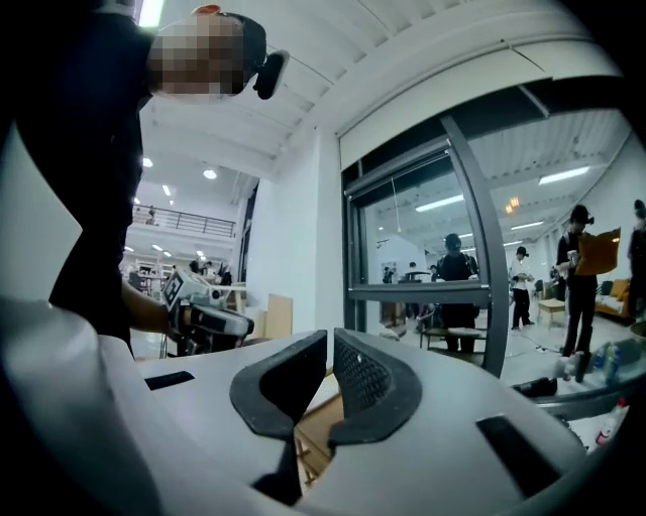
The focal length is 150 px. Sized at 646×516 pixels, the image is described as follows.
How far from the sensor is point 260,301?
6.031ft

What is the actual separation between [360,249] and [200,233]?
6.22 meters

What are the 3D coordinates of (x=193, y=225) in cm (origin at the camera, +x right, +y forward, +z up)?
(-506.3, 453.0, 119.1)

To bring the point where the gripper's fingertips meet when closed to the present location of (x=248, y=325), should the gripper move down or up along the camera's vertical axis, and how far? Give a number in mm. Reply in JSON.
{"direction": "down", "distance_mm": 46}

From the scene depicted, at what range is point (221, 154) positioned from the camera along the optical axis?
1471 mm

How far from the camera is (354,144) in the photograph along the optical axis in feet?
3.69

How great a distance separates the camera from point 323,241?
1.03m

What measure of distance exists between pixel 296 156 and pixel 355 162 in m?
0.77

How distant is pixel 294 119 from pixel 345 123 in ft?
2.06

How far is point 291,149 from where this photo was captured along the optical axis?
64.61 inches

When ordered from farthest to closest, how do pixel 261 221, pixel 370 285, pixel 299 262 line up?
pixel 261 221, pixel 299 262, pixel 370 285

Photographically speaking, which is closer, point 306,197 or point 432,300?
point 432,300

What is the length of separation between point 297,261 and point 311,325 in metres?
0.48

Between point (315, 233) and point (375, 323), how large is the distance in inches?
37.25

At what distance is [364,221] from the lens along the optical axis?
126.6 cm

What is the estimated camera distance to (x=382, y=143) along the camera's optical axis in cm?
90.2

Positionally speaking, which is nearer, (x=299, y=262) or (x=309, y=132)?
(x=299, y=262)

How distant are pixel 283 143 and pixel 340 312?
2109mm

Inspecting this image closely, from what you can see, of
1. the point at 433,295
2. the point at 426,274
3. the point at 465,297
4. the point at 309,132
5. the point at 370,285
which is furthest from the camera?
the point at 309,132

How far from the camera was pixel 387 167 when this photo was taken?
913 mm

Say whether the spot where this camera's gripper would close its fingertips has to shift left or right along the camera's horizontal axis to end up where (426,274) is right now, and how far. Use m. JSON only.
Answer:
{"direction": "right", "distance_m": 0.569}

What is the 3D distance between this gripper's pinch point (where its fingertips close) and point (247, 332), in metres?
0.15

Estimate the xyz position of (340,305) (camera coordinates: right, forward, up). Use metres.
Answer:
(0.084, 1.037, -0.344)

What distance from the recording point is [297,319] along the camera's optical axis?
42.31 inches

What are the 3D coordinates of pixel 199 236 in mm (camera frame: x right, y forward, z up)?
(-4843, 4672, 776)

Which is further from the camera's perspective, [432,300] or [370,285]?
[370,285]

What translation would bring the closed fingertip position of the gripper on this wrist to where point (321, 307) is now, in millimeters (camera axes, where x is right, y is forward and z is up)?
(-39, 834, -272)
